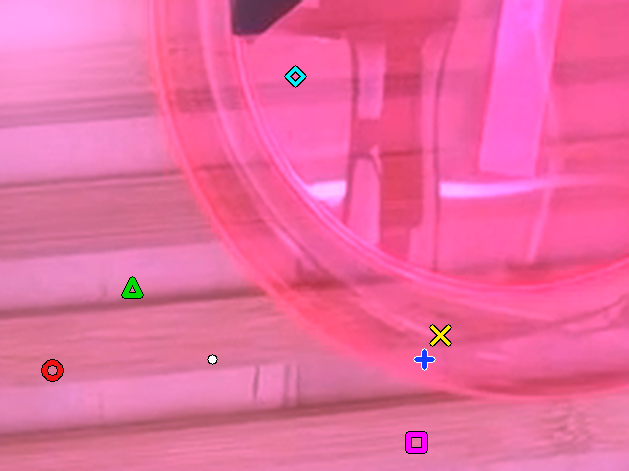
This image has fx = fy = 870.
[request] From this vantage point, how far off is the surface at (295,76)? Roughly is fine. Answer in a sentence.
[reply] It's 18 centimeters away.
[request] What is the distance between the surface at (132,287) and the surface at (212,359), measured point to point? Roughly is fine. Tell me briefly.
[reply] About 2 centimeters.
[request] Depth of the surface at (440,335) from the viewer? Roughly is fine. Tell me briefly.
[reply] Roughly 19 centimeters.
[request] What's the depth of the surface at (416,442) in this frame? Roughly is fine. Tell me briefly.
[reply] Looks like 20 centimeters.
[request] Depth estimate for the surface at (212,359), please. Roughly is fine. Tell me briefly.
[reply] 19 centimeters or so.
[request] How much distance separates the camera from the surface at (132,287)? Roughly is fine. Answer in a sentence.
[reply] It's 18 centimeters away.
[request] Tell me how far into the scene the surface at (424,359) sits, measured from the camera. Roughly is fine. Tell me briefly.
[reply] Around 19 centimeters.
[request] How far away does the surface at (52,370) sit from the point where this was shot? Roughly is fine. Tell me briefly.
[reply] Depth: 18 centimeters.
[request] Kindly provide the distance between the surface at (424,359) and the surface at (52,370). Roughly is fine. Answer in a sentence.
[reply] That's roughly 8 centimeters.
